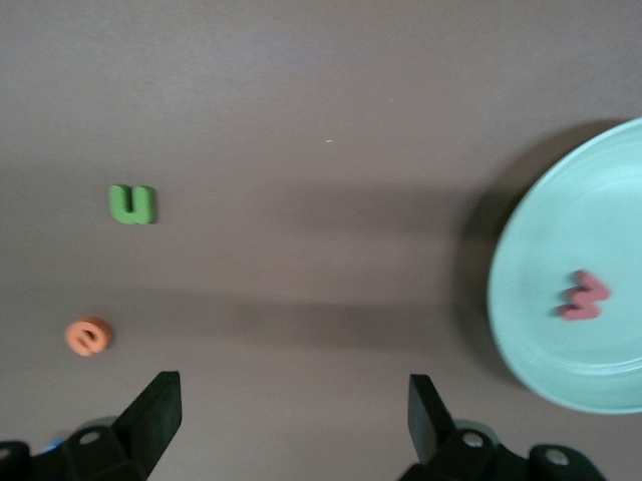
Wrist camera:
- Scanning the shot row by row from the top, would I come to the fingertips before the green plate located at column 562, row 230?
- no
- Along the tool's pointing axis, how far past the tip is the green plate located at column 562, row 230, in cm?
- 9.2 cm
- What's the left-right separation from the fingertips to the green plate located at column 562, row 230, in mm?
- right: 166 mm
